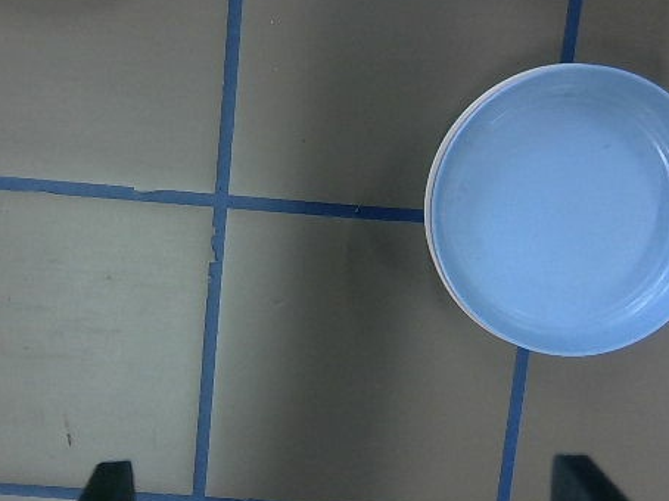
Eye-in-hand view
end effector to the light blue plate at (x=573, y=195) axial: 0.36 m
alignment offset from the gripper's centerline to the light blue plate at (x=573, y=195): right 0.20 m, up 0.04 m
